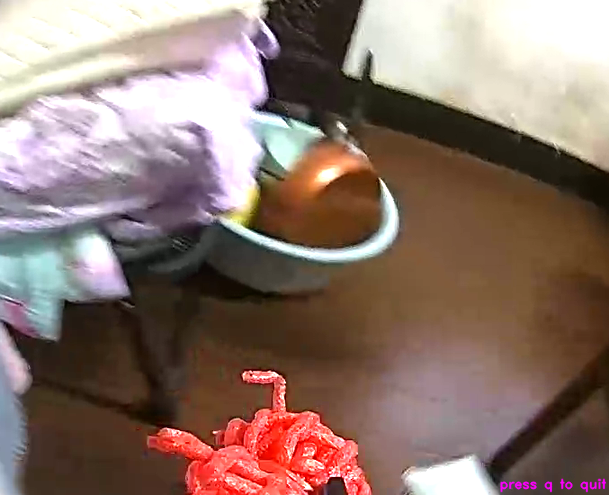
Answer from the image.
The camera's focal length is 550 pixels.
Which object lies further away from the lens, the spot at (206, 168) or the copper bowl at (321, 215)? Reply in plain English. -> Between the spot at (206, 168) and the copper bowl at (321, 215), the more distant from the lens is the copper bowl at (321, 215).
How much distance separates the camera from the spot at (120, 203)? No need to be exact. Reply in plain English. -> The estimated depth of the spot at (120, 203) from the camera is 44 cm.
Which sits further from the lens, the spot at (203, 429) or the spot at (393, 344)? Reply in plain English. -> Between the spot at (203, 429) and the spot at (393, 344), the one that lies farther from the camera is the spot at (393, 344).
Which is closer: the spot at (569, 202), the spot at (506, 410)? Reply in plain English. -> Of the two, the spot at (569, 202) and the spot at (506, 410), the one nearest the camera is the spot at (506, 410).
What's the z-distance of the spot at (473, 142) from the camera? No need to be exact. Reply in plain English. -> The image puts the spot at (473, 142) at a depth of 153 cm.
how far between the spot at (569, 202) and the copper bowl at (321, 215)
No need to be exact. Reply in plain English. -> A string stretched from the spot at (569, 202) to the copper bowl at (321, 215) would measure 107 cm.
